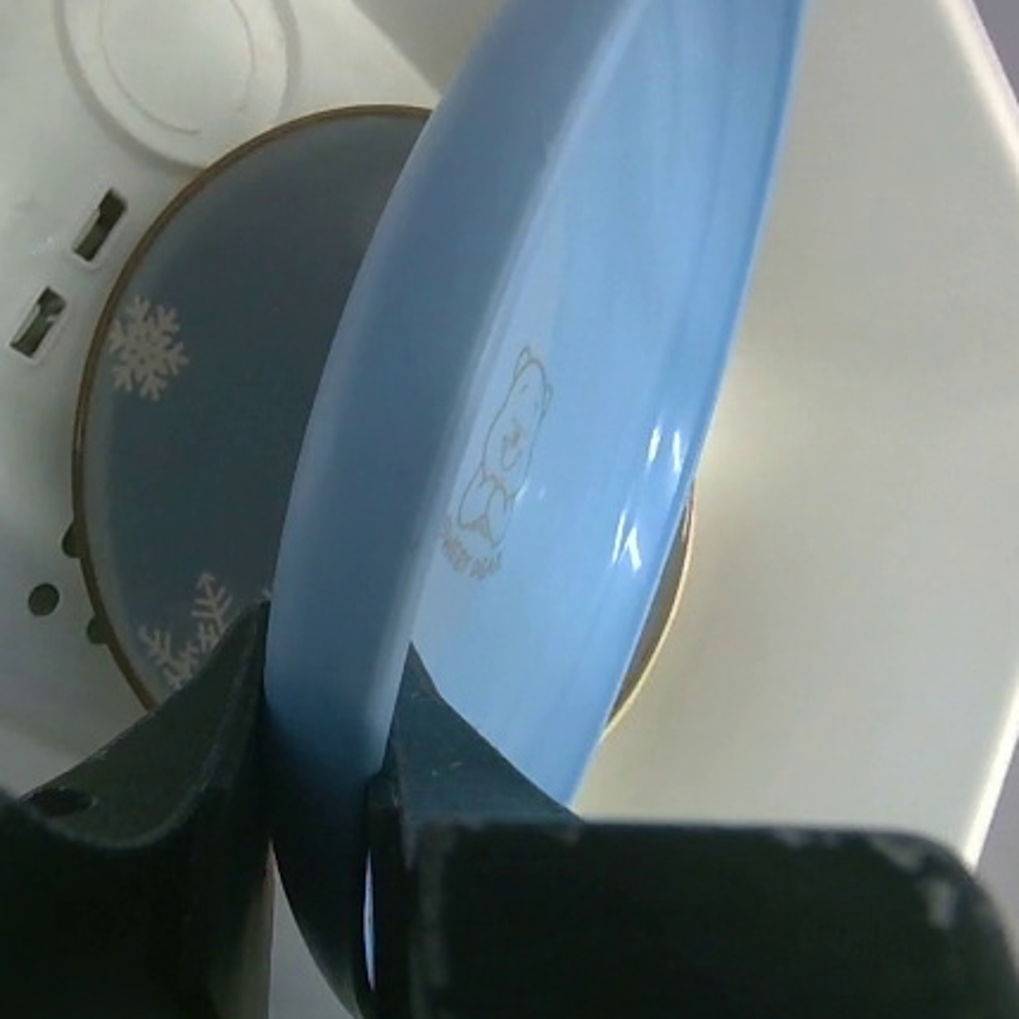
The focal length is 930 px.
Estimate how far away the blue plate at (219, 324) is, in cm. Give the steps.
Actual span ≈ 15.1 cm
Edges: (116, 659), (296, 123)
Apparent span = sqrt((296 - 116)^2 + (659 - 123)^2) = 565 px
Distance from the camera = focal length * actual span / apparent span = 930 * 15.1 / 565 = 24.9 cm
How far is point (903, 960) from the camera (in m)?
0.03
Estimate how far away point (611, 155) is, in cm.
17.8
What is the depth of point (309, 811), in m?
0.10
